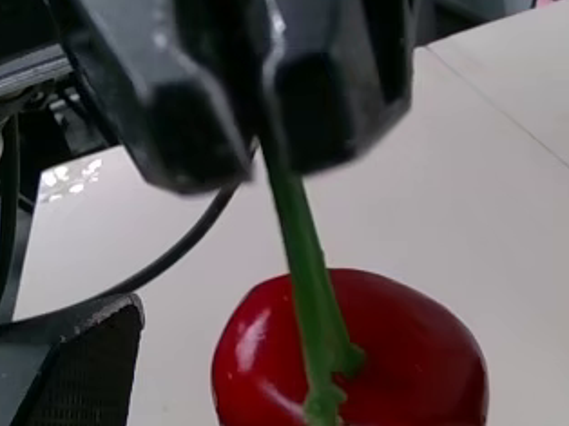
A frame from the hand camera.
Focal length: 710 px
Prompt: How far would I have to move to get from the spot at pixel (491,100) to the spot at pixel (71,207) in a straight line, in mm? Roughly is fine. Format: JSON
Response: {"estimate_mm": 352}

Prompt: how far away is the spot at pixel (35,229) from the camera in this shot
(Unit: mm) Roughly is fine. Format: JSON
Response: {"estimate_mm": 580}

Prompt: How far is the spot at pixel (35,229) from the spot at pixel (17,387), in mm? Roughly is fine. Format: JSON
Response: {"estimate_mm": 542}

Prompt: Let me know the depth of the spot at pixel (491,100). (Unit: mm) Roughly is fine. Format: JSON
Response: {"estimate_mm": 559}

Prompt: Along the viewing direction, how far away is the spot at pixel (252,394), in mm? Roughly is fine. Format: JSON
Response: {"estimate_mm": 83}

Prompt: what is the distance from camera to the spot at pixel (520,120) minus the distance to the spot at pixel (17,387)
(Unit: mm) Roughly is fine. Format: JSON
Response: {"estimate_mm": 454}

